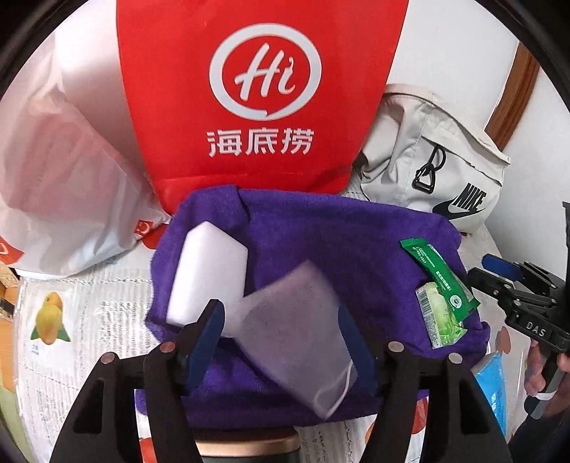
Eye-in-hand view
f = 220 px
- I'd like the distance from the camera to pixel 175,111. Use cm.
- Approximately 13.5 cm
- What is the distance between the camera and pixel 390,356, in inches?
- Approximately 2.6 in
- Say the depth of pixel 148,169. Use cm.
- Approximately 17.9 cm
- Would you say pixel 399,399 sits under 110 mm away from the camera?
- Yes
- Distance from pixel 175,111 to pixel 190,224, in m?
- Approximately 0.103 m
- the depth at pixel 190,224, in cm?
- Approximately 18.9 cm
